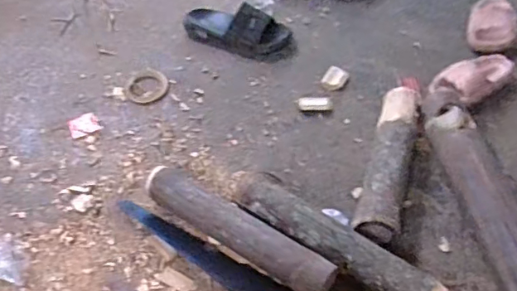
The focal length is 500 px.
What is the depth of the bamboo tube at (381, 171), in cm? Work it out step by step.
Edge pixels: (413, 79), (372, 240)
Actual span ≈ 29.7 cm
Span in pixels = √((413 − 372)² + (240 − 79)²) = 166 px
Depth = focal length × actual span / span in pixels = 500 × 29.7 / 166 = 89.5 cm
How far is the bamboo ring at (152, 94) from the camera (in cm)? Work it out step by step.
Edge pixels: (124, 88), (169, 88)
Actual span ≈ 10.0 cm
Span in pixels = 169 − 124 = 45 px
Depth = focal length × actual span / span in pixels = 500 × 10.0 / 45 = 111.1 cm
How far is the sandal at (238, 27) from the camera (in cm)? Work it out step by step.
Edge pixels: (189, 11), (292, 45)
Actual span ≈ 24.5 cm
Span in pixels = √((292 − 189)² + (45 − 11)²) = 108 px
Depth = focal length × actual span / span in pixels = 500 × 24.5 / 108 = 113.4 cm
